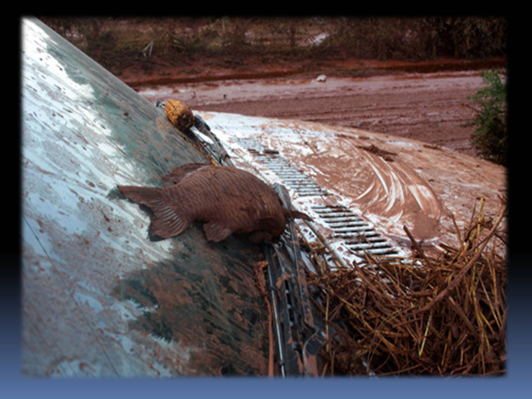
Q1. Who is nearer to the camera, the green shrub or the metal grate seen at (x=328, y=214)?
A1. The metal grate

